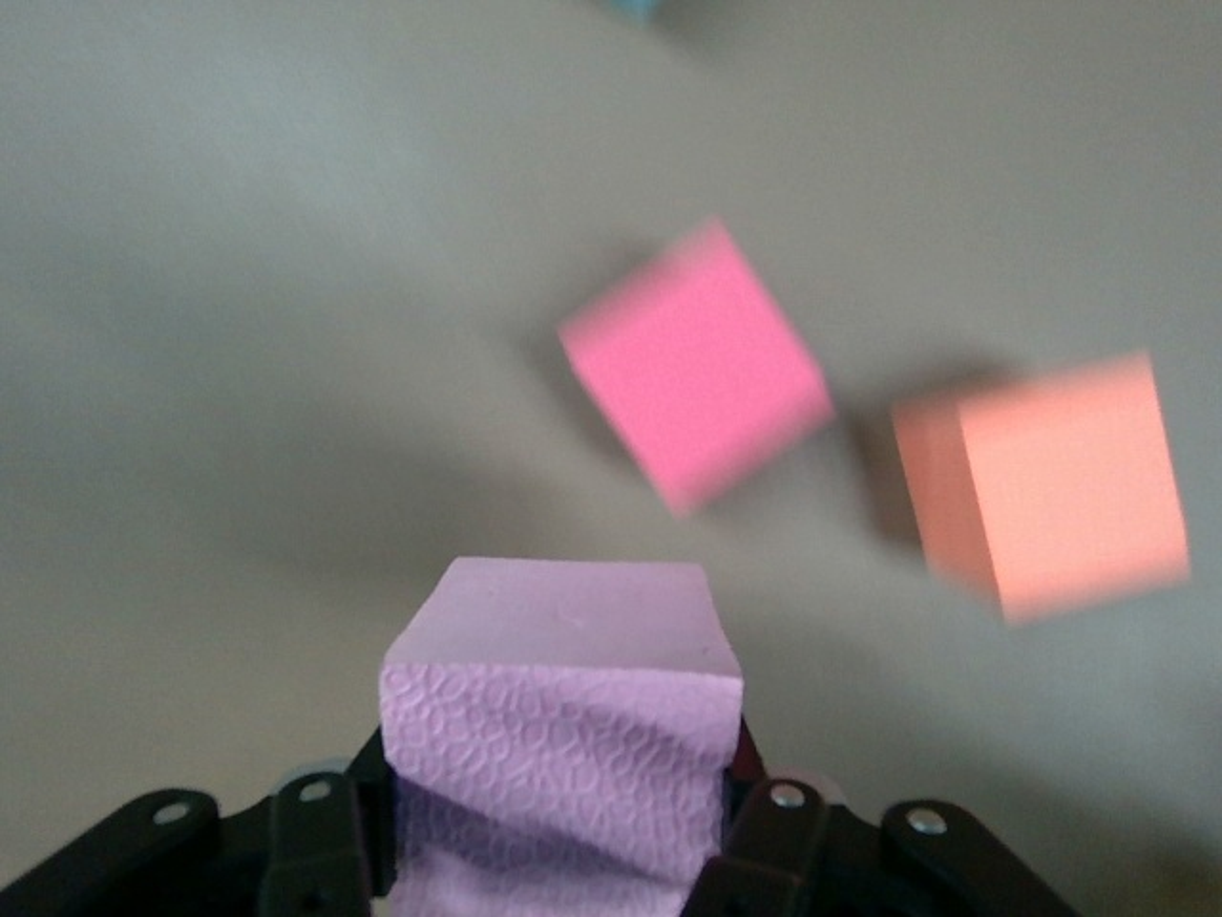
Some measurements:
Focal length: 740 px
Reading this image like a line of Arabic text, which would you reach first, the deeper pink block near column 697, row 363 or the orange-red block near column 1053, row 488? the orange-red block
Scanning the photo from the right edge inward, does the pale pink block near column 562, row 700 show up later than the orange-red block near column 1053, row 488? yes
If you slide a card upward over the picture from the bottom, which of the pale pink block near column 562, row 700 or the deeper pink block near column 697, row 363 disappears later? the deeper pink block
